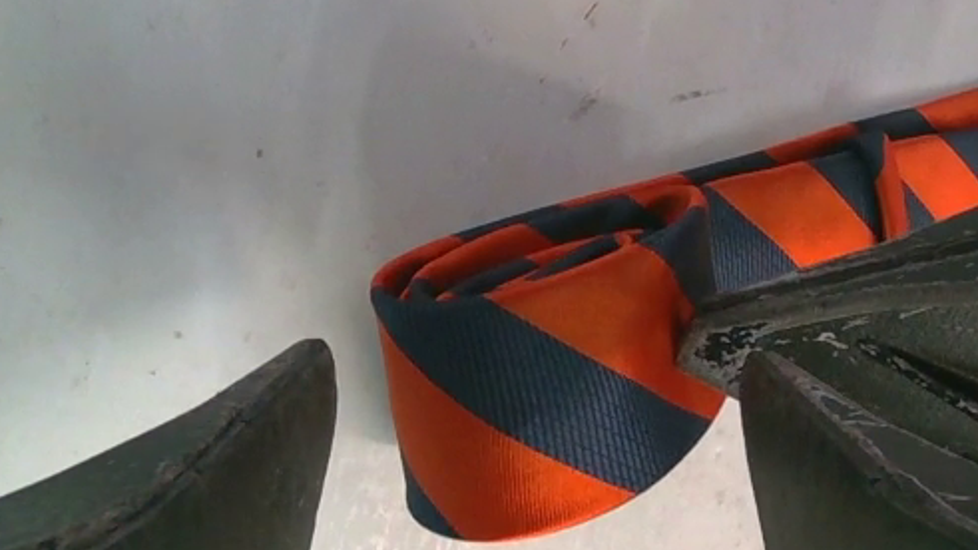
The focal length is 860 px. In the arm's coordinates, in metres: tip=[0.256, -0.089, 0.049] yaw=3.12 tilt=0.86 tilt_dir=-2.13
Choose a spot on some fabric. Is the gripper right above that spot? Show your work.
Fabric: at (554, 411)
Going straight down, the gripper lands at: (530, 370)
Offset right in the image ≈ 0.004 m
Offset up in the image ≈ -0.008 m
Image right, in the arm's axes = (cos(yaw), sin(yaw)) = (cos(3.12), sin(3.12)) = (-1.000, 0.022)
Image up, in the arm's axes = (-sin(yaw), cos(yaw)) = (-0.022, -1.000)
Move = offset right * image right + offset up * image up = 0.004 * (-1.000, 0.022) + (-0.008) * (-0.022, -1.000) = (-0.004, 0.008) m
Goal = tip + move = (0.256, -0.089) + (-0.004, 0.008) = (0.252, -0.081) m
Distance to move = sqrt((-0.004)^2 + 0.008^2) = 0.009 m
Lined up (within 0.02 m)? 0.009 < 0.02, so yes
